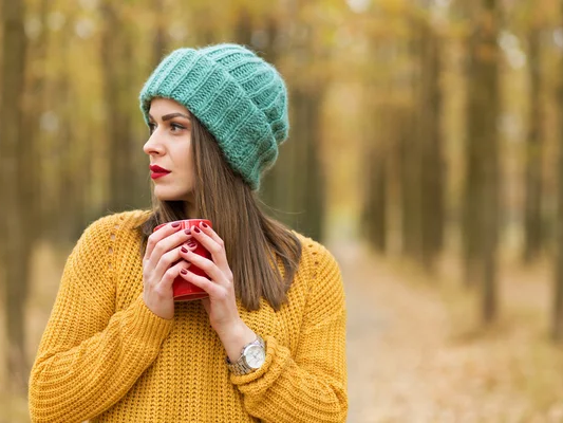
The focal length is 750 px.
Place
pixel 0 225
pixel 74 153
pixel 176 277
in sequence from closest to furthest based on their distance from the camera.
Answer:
pixel 176 277, pixel 0 225, pixel 74 153

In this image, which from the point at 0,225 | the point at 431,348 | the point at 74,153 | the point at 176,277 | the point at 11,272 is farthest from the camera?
the point at 74,153

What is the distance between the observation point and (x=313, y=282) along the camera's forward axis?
8.20ft

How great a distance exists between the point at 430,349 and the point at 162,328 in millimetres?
8635

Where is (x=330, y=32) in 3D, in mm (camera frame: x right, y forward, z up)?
(916, 14119, 3374)

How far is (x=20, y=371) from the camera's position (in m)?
6.84

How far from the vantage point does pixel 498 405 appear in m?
7.08

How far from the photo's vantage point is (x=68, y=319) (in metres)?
2.18

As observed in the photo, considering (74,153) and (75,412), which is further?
(74,153)

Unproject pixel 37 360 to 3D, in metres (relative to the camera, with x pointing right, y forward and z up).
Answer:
(-0.71, 2.16, -0.43)

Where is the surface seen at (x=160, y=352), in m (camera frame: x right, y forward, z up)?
(-0.36, 2.24, -0.42)

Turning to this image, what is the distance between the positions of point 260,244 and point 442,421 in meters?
5.01

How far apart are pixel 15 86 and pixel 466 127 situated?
24.0ft

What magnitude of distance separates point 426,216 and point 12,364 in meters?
12.9

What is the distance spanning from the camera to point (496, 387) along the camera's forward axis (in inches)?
307

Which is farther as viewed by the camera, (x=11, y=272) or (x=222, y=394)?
(x=11, y=272)

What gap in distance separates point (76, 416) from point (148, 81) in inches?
40.8

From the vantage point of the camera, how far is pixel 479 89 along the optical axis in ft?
36.6

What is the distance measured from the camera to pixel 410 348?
10.4 m

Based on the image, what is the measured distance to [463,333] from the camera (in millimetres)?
10802

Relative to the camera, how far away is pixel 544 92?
51.5 ft

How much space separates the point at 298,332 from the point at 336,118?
87.9 ft

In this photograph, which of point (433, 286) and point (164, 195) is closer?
point (164, 195)
